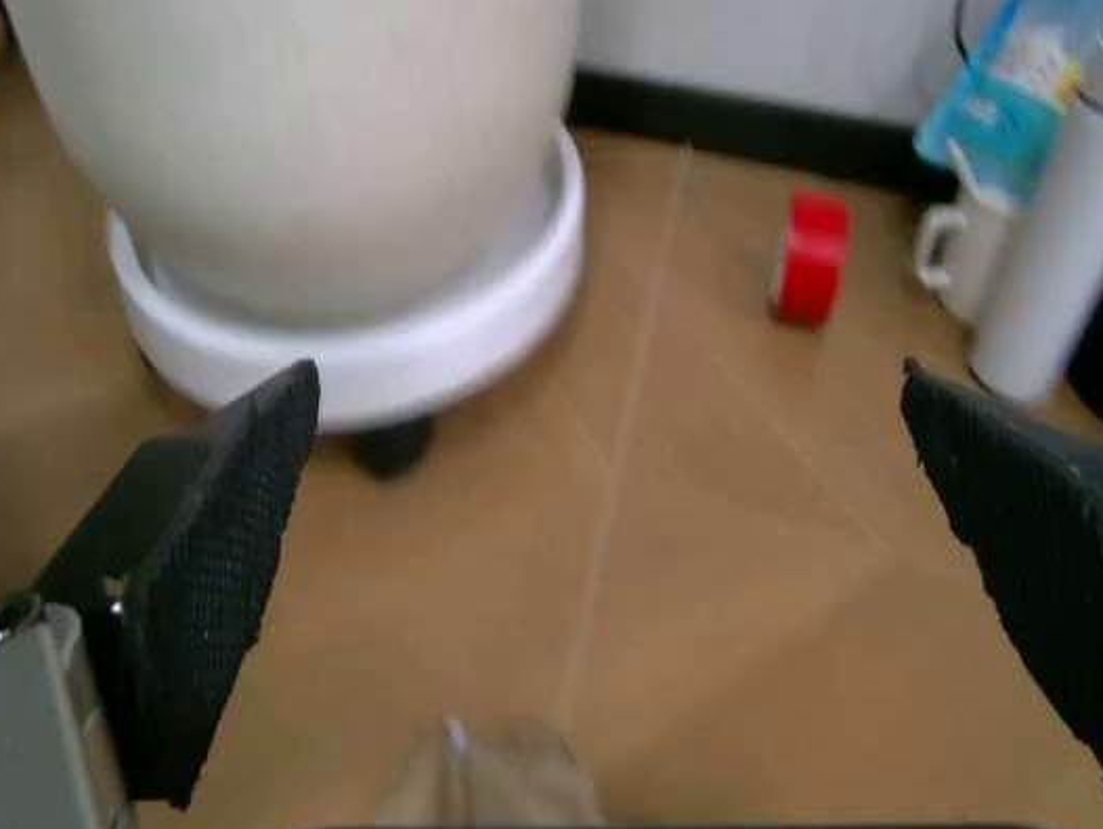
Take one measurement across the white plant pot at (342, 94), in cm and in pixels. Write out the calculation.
Actual size ≈ 32.5 cm
Opposite edges: (40, 94), (567, 94)
Size in the image = 567 - 40 = 527 px
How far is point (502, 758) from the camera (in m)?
0.412
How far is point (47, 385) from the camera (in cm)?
62.4
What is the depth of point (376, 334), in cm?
46.8
